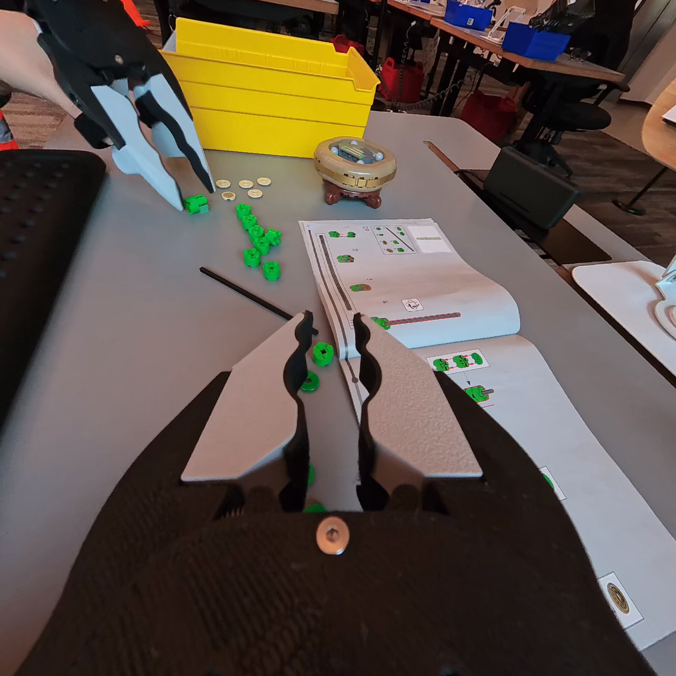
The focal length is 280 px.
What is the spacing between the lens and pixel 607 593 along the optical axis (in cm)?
15.7

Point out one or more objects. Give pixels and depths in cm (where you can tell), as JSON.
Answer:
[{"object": "flat green round plate", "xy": [308, 381]}, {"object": "green round brick", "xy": [323, 352], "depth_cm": 22.2}, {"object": "open instruction booklet", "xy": [419, 277], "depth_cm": 29.2}, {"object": "yellow bin", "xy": [271, 88], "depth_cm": 35.6}]

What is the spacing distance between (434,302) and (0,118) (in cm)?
137.6

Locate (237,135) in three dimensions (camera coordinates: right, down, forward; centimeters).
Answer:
(-14.1, -28.3, 39.7)

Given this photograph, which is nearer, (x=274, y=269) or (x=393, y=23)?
(x=274, y=269)

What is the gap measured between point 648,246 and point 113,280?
2.972 meters

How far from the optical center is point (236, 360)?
0.213 meters

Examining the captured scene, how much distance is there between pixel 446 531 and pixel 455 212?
1.409 feet

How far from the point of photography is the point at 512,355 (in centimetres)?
24.5

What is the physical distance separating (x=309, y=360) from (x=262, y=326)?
50 mm

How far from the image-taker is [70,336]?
0.206 m

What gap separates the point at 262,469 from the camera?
6.5 cm

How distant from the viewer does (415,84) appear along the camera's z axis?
314.0 cm

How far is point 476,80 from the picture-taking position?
3167mm

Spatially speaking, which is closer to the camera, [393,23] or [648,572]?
[648,572]

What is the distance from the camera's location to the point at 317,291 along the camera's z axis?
10.59 inches

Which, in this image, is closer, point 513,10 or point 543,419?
point 543,419

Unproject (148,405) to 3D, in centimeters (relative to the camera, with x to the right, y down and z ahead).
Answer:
(-12.3, 4.4, 18.5)
